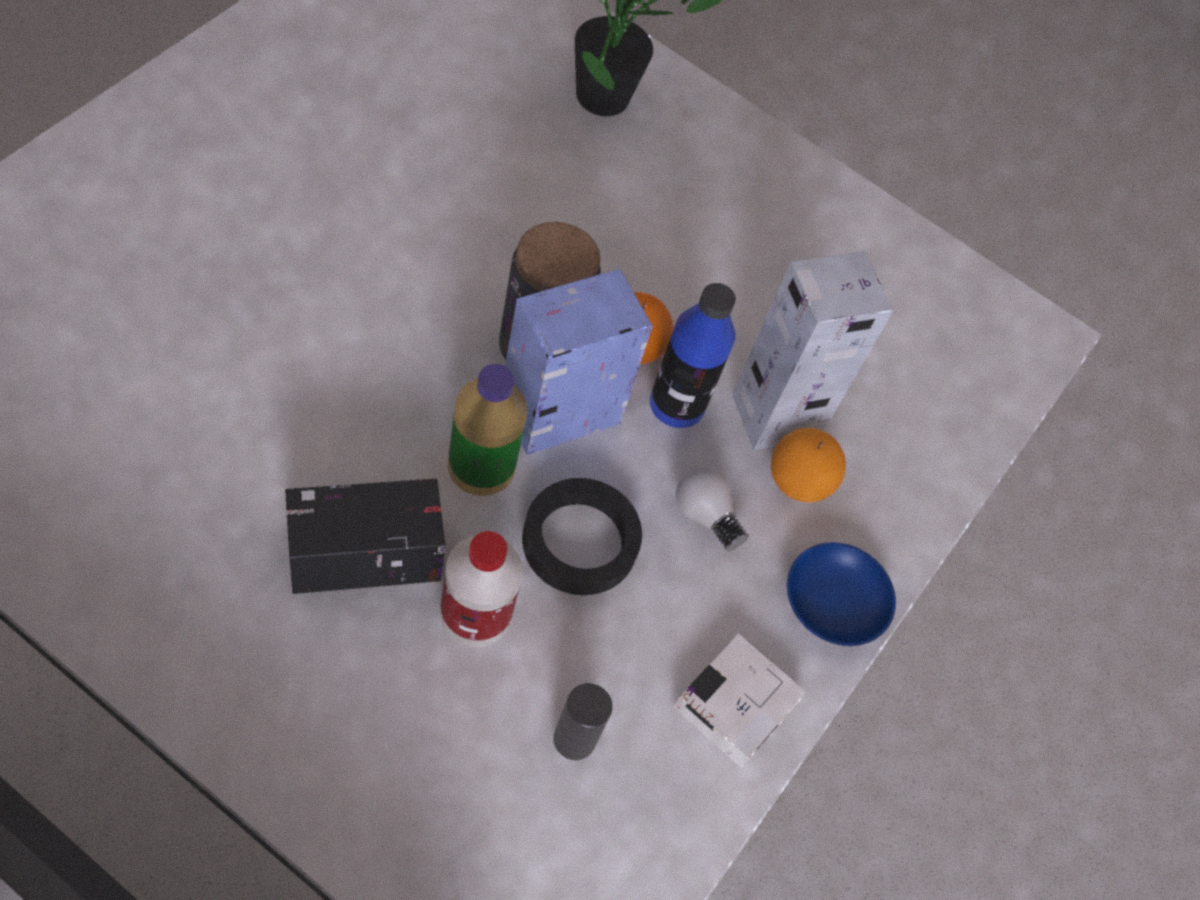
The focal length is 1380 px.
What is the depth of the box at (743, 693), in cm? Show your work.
Physical size ≈ 8.7 cm
Edges: (706, 736), (771, 661)
Size in the image = √((771 − 706)² + (736 − 661)²) = 99 px
Distance = focal length × physical size / size in the image = 1380 × 8.7 / 99 = 121.3 cm
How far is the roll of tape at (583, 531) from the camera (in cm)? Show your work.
Physical size ≈ 11.0 cm
Edges: (568, 593), (596, 480)
Size in the image = √((596 − 568)² + (593 − 480)²) = 116 px
Distance = focal length × physical size / size in the image = 1380 × 11.0 / 116 = 130.9 cm
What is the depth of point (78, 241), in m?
1.332
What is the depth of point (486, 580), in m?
1.101
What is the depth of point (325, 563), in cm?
114.3
